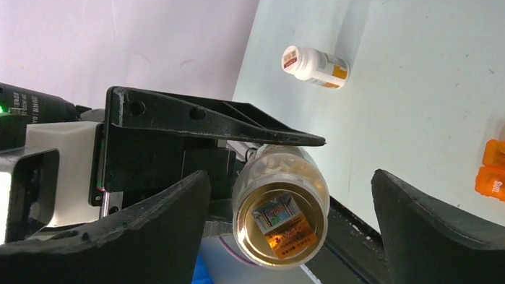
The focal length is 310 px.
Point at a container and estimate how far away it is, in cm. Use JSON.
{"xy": [279, 191], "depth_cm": 12.6}
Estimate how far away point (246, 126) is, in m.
0.191
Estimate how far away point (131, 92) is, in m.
0.166
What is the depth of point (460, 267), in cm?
7.2
